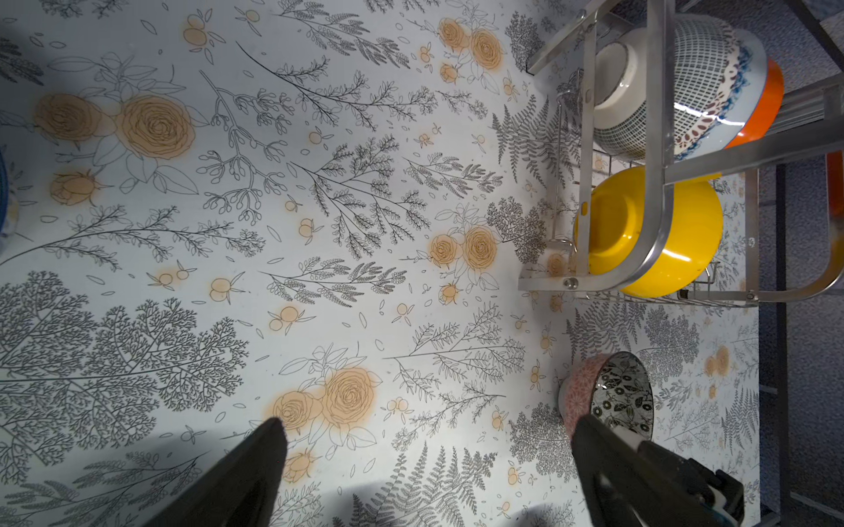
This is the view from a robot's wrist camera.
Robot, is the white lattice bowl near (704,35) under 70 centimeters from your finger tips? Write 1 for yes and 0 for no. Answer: 1
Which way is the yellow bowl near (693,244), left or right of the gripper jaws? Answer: right
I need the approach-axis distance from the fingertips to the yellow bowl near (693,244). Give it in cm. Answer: around 13.7 centimeters
